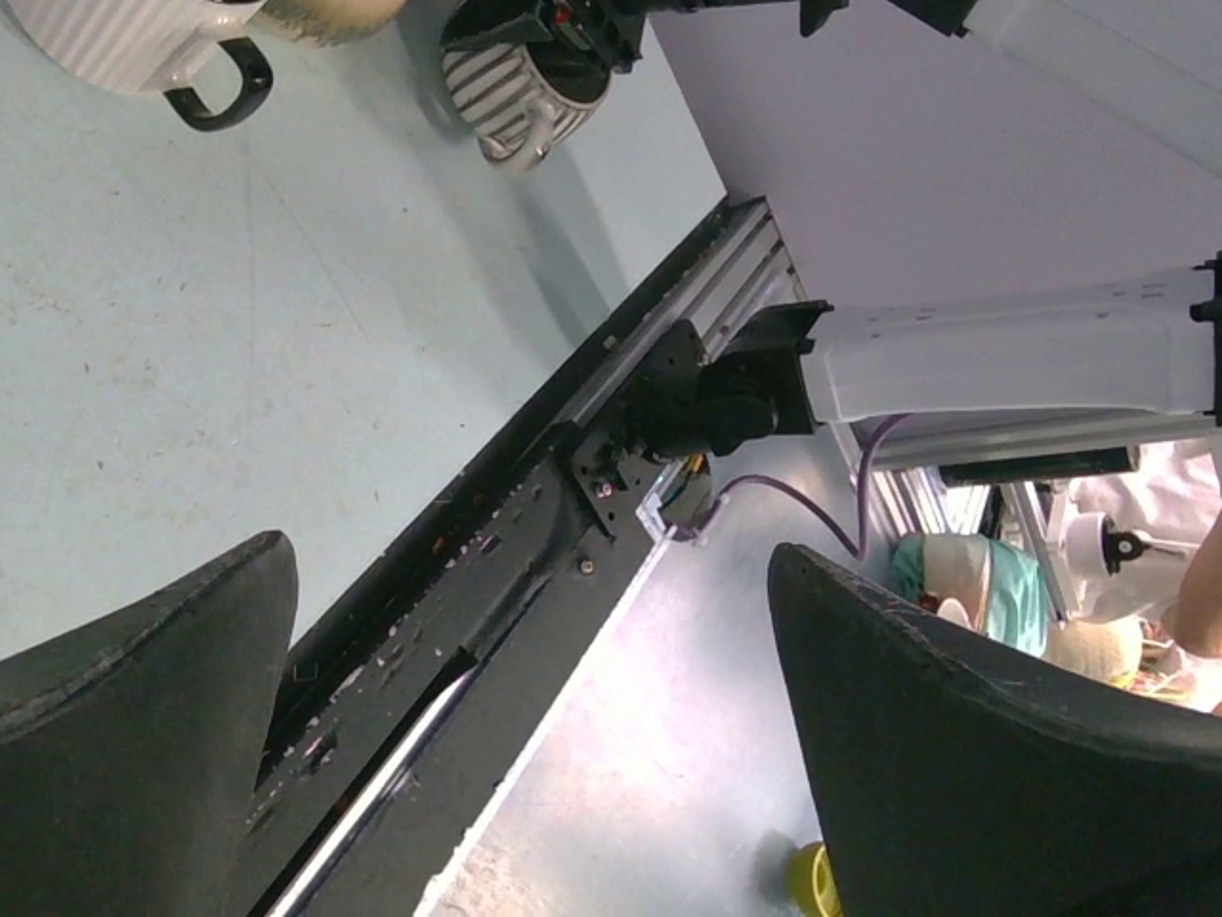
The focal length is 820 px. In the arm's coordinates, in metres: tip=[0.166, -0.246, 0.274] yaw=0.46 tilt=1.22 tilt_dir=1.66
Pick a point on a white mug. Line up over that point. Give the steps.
White mug: at (524, 115)
Spot straight below the gripper: (78, 594)
Error right in the image ~ 0.198 m
Error up in the image ~ 0.282 m
Image right, in the arm's axes = (cos(yaw), sin(yaw)) = (cos(0.46), sin(0.46)) = (0.896, 0.444)
Image up, in the arm's axes = (-sin(yaw), cos(yaw)) = (-0.444, 0.896)
Move = error right * image right + error up * image up = 0.198 * (0.896, 0.444) + 0.282 * (-0.444, 0.896) = (0.052, 0.341) m
New position = tip + move = (0.166, -0.246) + (0.052, 0.341) = (0.218, 0.095) m
Distance to move = sqrt(0.052**2 + 0.341**2) = 0.345 m
Lined up already (within 0.02 m)? 0.345 >= 0.02, so no
